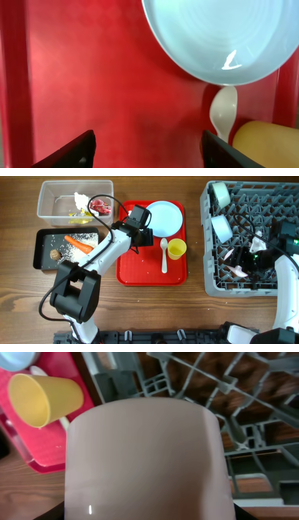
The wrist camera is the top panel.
how far to the red tray near [93, 84] from the fingertips
Tell me briefly.

About 8.1 centimeters straight-line.

What is the current distance between the fingertips and the plate near [220, 38]? Tell me briefly.

13.2 centimeters from the fingertips.

